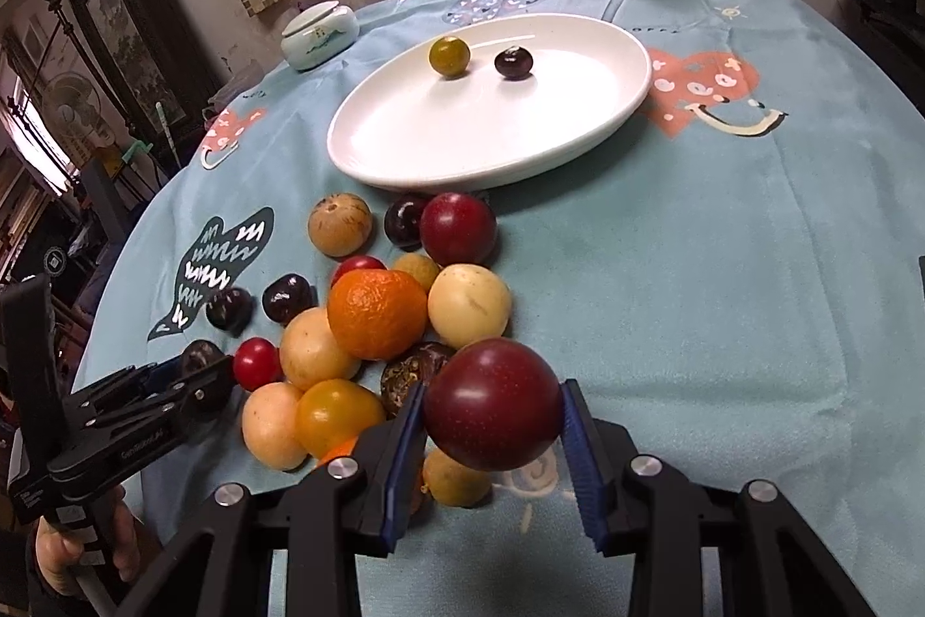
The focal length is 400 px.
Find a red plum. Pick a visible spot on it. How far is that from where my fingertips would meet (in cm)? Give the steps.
Where the fingertips would meet: pixel (499, 400), depth: about 12.9 cm
Red plum: pixel (493, 402), depth: about 10.2 cm
Forward = object depth - fingertip depth = 10.2 - 12.9 = -2.7 cm
Right of the fingertips: about -0.2 cm
Down from the fingertips: about -0.7 cm
Total distance = sqrt(forward^2 + right^2 + down^2) = sqrt((-2.7)^2 + (-0.2)^2 + (-0.7)^2) = 2.8 cm
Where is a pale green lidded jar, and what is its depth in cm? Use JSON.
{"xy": [320, 36], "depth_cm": 48.9}
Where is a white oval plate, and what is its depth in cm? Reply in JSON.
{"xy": [436, 152], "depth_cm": 27.8}
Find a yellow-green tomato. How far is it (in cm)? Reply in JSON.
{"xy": [449, 55], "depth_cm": 31.7}
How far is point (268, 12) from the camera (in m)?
1.055
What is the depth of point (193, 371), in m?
0.196
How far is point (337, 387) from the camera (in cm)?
16.4
